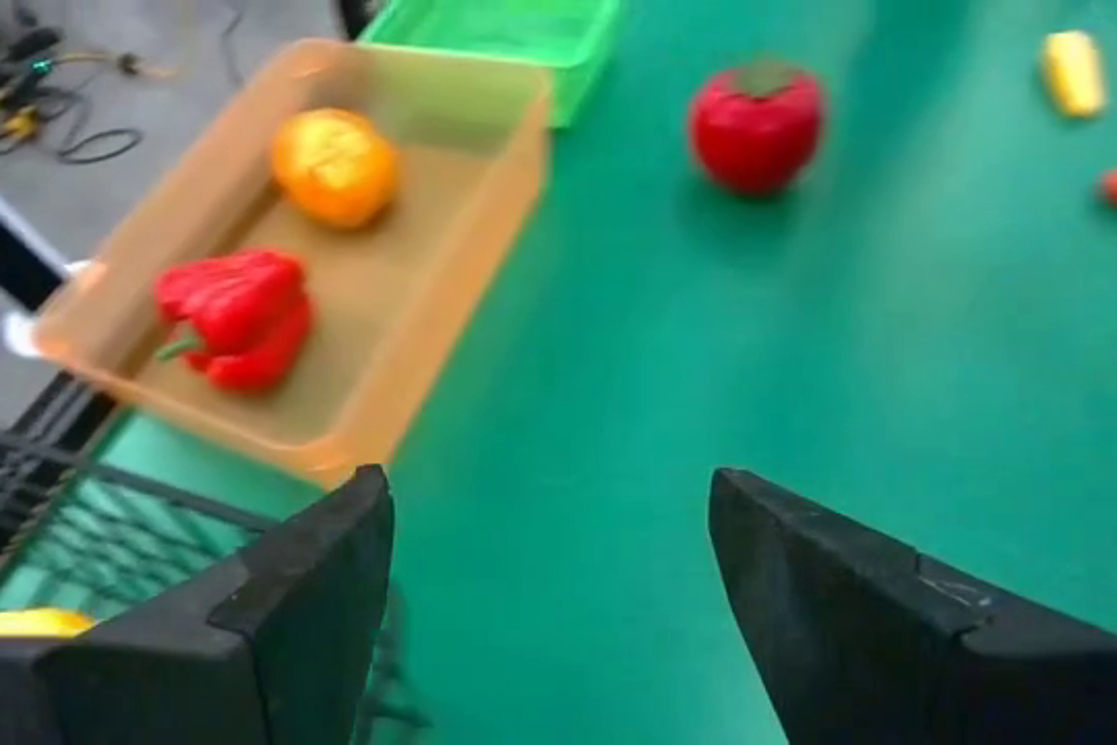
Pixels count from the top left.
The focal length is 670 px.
**Question:** Tell me the width of the red tomato in the real world. I need it in cm. Use a full sentence.
**Answer:** A gripper closing on the red tomato needs an opening of about 6.7 cm.

**Question:** From the camera, how far is the red tomato? I need it in cm. Use a full sentence.
**Answer:** The depth of the red tomato is 33.5 cm.

